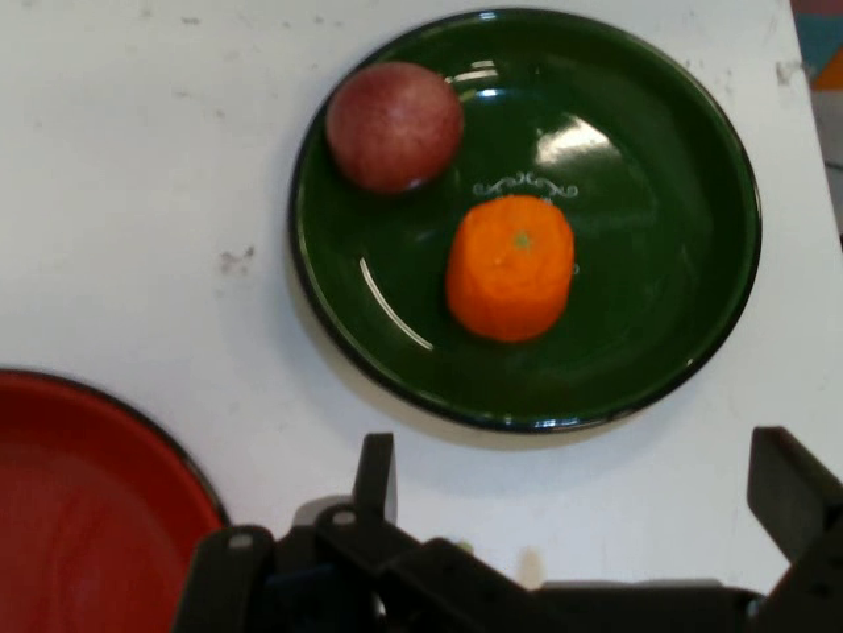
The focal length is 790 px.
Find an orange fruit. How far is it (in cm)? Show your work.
Position in the image: (513, 268)
Edges: (509, 195), (509, 342)
Size in pixels = 342 - 195 = 147 px
Physical size ≈ 6.9 cm
Depth = focal length * physical size / size in pixels = 790 * 6.9 / 147 = 37.1 cm
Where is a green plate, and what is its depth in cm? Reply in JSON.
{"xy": [659, 132], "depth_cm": 42.3}
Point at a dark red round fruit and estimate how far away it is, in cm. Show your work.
Position in the image: (393, 128)
Edges: (326, 127), (461, 127)
Size in pixels = 461 - 326 = 135 px
Physical size ≈ 6.5 cm
Depth = focal length * physical size / size in pixels = 790 * 6.5 / 135 = 38.0 cm
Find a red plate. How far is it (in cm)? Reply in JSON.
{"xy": [79, 516], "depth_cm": 35.5}
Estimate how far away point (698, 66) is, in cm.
45.0
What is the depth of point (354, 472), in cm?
36.8
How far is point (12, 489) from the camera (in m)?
0.36
